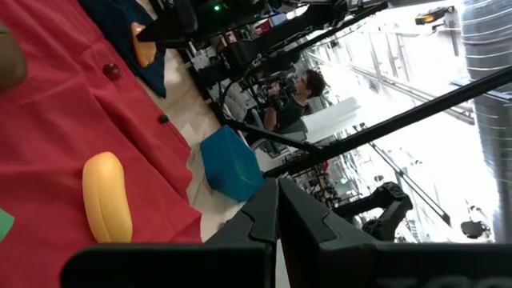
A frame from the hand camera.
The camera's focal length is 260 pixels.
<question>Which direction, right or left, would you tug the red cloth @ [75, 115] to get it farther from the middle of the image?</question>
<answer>left</answer>
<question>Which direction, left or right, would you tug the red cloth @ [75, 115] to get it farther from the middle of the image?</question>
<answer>left</answer>
